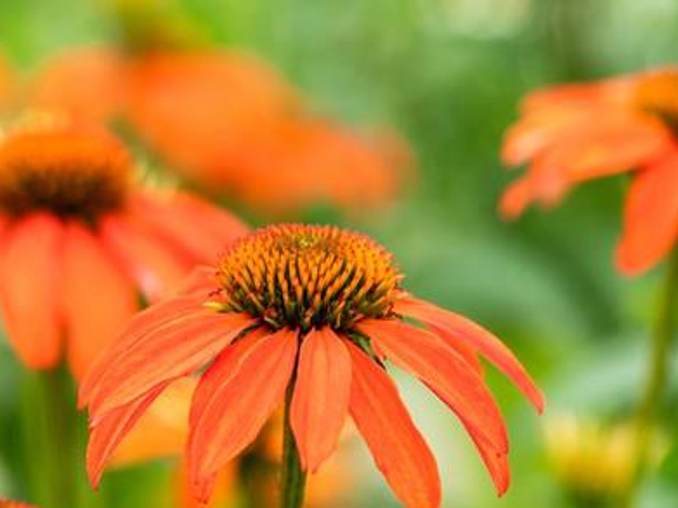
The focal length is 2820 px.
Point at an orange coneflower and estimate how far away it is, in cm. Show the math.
Pixel: (309, 352)
Edges: (104, 352), (531, 380)
Apparent size = sqrt((531 - 104)^2 + (380 - 352)^2) = 428 px
True size ≈ 7.4 cm
Depth = focal length * true size / apparent size = 2820 * 7.4 / 428 = 48.8 cm
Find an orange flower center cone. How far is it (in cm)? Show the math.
Pixel: (309, 278)
Edges: (217, 273), (399, 281)
Apparent size = sqrt((399 - 217)^2 + (281 - 273)^2) = 182 px
True size ≈ 3.3 cm
Depth = focal length * true size / apparent size = 2820 * 3.3 / 182 = 51.1 cm
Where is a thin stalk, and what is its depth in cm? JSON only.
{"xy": [654, 378], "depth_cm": 60.8}
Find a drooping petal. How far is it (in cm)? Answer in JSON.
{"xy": [392, 436], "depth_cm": 47.2}
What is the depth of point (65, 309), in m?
0.606
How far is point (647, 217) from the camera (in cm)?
60.2
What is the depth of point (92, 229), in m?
0.654
